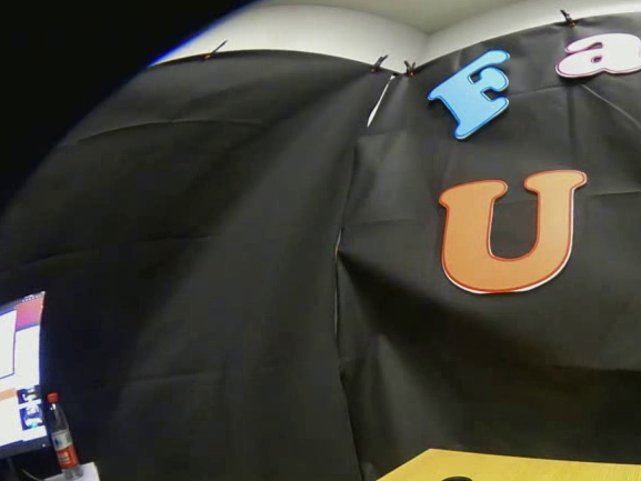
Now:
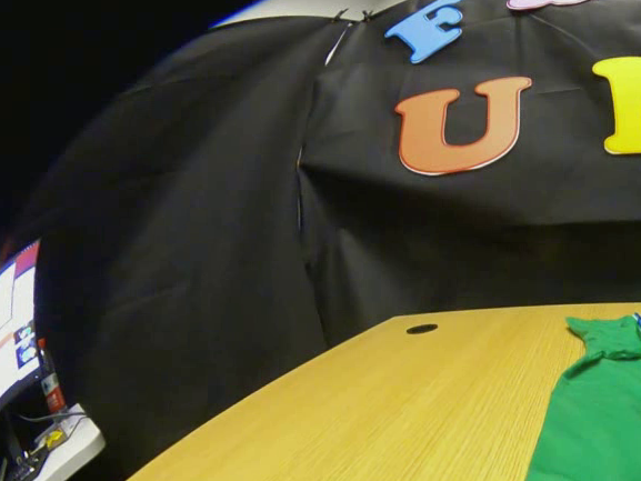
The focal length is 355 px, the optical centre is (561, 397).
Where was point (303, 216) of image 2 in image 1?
[341, 309]
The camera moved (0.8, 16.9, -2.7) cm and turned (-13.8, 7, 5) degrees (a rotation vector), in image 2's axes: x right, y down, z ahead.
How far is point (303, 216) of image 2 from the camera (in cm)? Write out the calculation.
Same point in image 1: (341, 309)
Lens distortion: too large to triangulate
Depth: about 60.3 cm
